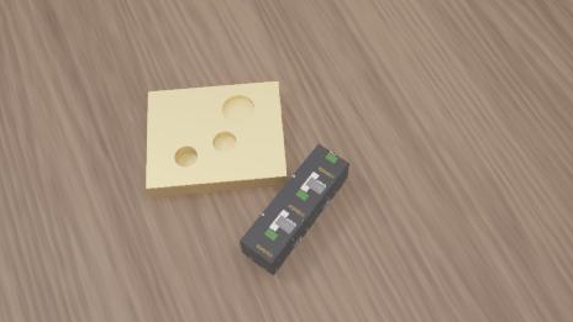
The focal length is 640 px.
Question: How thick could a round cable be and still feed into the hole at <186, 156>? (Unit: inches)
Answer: 1.0 inches

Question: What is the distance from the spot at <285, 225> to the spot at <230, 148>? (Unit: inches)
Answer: 4.9 inches

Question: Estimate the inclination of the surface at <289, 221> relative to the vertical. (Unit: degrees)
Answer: 90 deg

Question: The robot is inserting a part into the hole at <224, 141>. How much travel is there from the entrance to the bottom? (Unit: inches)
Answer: 0.4 inches

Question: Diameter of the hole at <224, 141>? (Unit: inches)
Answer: 1.1 inches

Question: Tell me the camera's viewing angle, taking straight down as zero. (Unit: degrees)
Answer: 25 deg

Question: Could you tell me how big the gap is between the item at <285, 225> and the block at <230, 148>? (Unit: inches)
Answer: 0.4 inches

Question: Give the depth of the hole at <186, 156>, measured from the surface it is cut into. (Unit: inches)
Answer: 0.7 inches

